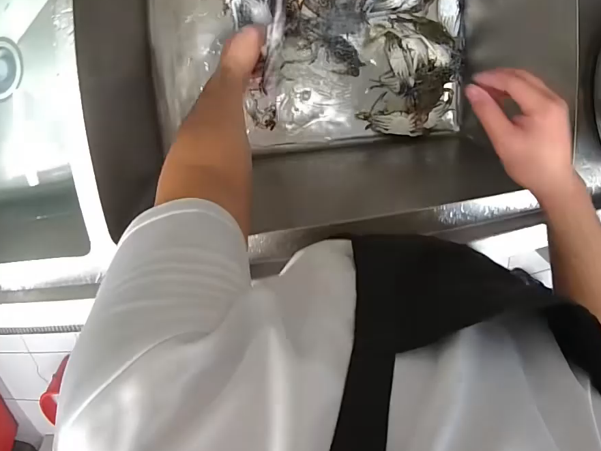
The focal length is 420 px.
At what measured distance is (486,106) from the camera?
344 millimetres

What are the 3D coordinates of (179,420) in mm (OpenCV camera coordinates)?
(-51, 78, 152)

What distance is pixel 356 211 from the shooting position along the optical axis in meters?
0.923

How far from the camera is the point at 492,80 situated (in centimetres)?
34.5

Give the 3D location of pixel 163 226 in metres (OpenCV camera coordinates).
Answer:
(-0.098, 0.003, 0.290)

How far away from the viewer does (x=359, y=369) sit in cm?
20.3

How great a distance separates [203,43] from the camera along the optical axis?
693 millimetres

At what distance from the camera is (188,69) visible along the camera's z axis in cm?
71.5

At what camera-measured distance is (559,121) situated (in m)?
0.311

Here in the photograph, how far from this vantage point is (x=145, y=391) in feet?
0.521

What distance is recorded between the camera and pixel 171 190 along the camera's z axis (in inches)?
14.39
